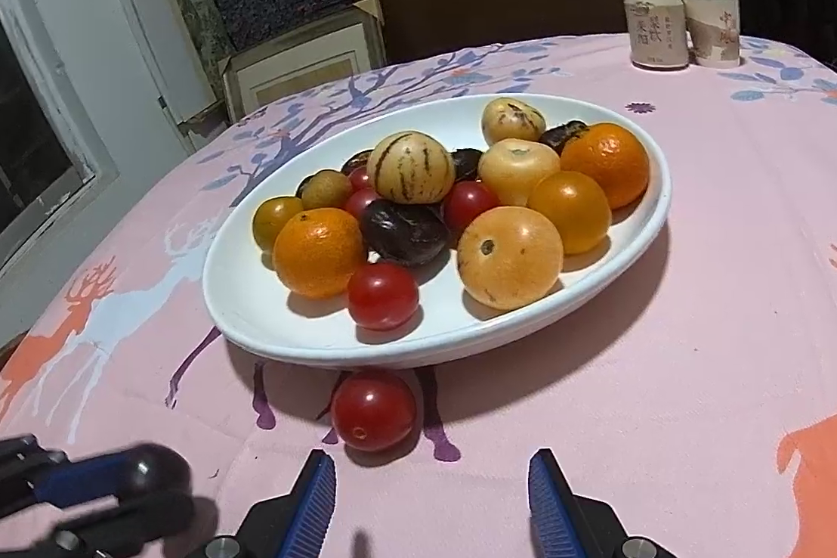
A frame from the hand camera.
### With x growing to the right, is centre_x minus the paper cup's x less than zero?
yes

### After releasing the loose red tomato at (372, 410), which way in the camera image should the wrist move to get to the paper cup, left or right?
right

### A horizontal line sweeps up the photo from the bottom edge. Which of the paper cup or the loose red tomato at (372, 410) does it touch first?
the loose red tomato

